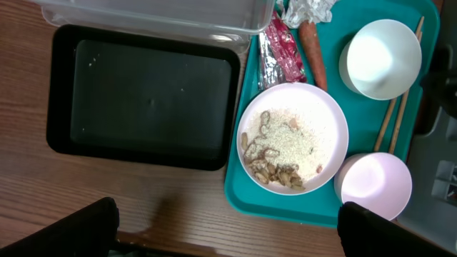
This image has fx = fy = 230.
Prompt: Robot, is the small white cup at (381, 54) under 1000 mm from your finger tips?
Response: yes

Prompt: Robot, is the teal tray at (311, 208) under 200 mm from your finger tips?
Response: no

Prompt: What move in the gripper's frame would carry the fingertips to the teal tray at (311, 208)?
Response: 149 mm right / 239 mm down / 241 mm forward

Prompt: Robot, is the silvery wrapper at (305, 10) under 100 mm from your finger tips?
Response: no

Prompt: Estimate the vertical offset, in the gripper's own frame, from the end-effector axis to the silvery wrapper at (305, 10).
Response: 80 mm up

